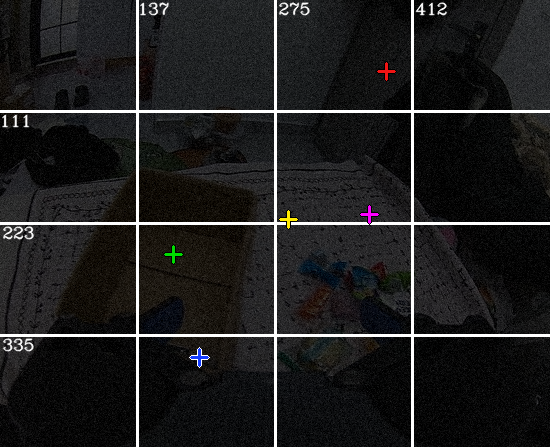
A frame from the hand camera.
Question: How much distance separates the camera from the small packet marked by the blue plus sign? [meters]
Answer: 0.236 m

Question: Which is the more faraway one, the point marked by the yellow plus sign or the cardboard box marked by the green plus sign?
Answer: the point marked by the yellow plus sign

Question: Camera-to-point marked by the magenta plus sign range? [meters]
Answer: 0.471 m

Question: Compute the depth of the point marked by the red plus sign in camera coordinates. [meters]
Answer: 0.993 m

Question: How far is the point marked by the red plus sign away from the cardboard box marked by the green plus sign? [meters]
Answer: 1.163 m

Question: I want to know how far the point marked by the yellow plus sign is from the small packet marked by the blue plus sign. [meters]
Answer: 0.246 m

